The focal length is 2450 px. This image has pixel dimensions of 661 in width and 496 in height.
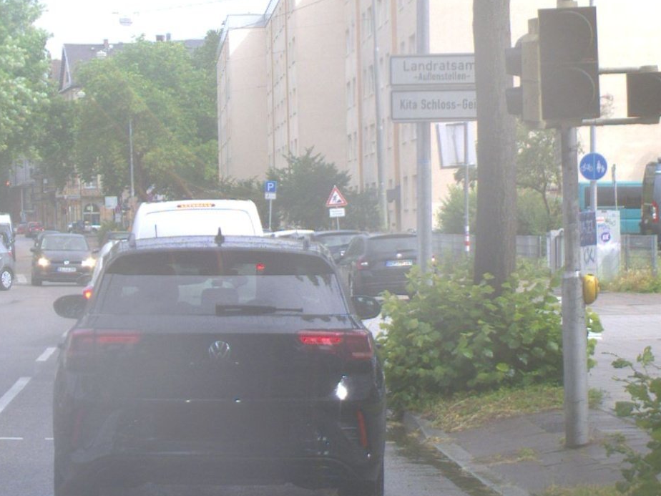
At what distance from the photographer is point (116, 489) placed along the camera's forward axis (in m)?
12.4

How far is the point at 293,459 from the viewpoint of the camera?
12.3 meters

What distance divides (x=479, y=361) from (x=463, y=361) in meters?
0.29

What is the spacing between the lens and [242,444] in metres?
12.2

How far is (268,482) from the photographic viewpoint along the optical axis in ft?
40.6

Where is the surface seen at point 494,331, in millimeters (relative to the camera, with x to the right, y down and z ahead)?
(1365, 690, 20503)

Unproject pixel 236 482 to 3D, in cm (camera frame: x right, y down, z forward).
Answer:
(-48, 119, 1250)

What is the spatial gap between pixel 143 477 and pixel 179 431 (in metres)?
0.53

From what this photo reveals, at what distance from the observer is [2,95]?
3014 inches

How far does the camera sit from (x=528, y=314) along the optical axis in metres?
20.4

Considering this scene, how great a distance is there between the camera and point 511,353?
2025 centimetres

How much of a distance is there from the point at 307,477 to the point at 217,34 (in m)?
14.6

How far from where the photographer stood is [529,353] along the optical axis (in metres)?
20.3

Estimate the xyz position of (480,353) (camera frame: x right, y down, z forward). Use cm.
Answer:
(122, 85, 2005)

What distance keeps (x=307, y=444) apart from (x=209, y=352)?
671mm

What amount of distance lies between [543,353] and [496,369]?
453 mm

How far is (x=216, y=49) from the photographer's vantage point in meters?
26.7
